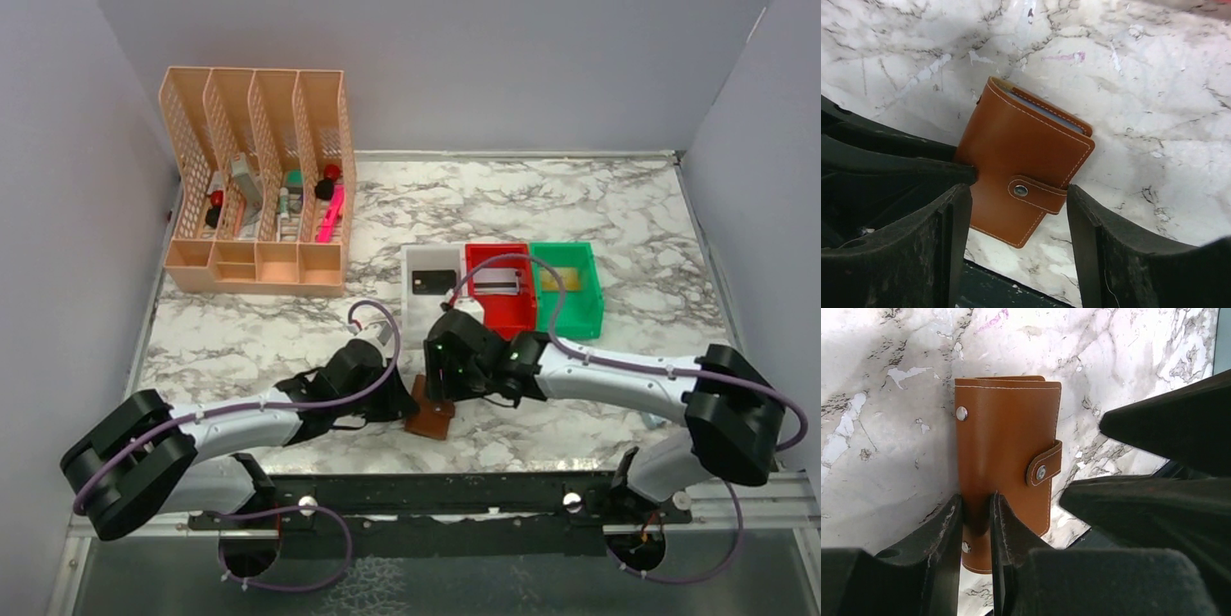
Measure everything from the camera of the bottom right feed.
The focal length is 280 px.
Is the target, the brown leather bifold card holder near (1006, 436), left or right of where the fingers are? Tell me briefly.

Right!

Approach-axis distance from fingertips to the brown leather bifold card holder near (1006, 436), please. No need to be exact. Tell me briefly.

2 cm or so.

